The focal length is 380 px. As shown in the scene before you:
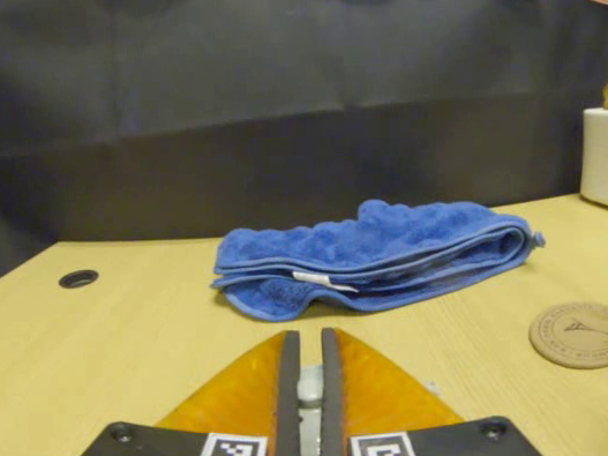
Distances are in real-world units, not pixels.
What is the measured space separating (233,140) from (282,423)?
45.9 cm

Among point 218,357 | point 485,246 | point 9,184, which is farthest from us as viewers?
point 9,184

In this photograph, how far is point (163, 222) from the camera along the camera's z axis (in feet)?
1.843

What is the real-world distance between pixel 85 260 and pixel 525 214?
681 mm

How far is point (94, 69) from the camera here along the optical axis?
0.432 meters

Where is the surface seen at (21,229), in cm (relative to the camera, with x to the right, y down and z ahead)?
(-53.6, 2.7, 55.4)

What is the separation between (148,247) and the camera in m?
0.555

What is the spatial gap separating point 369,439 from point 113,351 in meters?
0.295

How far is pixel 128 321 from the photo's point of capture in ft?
1.138

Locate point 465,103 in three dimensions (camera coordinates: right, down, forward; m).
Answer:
(0.232, -0.195, 0.461)

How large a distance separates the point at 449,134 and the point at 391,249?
0.230 m

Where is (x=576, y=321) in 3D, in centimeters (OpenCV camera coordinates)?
(22.3, 9.9, 23.7)

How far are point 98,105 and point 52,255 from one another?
0.982ft

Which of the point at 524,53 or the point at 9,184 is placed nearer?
the point at 524,53

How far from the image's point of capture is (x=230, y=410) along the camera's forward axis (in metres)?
0.093

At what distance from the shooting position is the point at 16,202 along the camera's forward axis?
0.523 metres

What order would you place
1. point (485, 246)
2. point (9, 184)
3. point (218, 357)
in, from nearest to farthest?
point (218, 357) → point (485, 246) → point (9, 184)

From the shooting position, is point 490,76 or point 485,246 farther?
point 490,76

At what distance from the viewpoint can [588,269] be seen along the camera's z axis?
1.022 ft

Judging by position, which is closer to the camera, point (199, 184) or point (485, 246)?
point (485, 246)

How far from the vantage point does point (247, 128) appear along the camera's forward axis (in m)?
0.483

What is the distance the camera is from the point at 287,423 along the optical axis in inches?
3.40

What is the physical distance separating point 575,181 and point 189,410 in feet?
2.159
